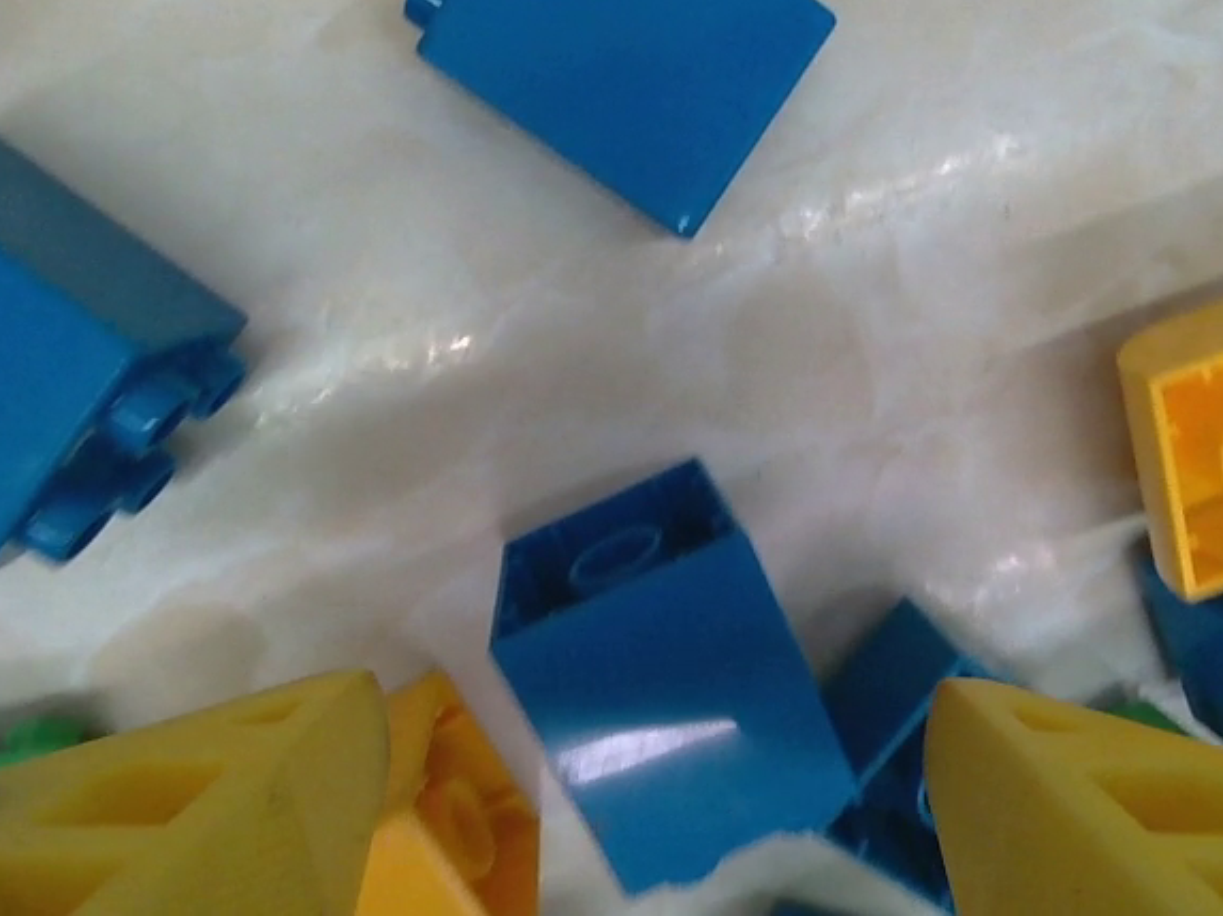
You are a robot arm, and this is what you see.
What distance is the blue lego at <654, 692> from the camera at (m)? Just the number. 0.095
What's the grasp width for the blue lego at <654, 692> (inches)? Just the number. 1.2
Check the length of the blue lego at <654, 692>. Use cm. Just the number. 4.8
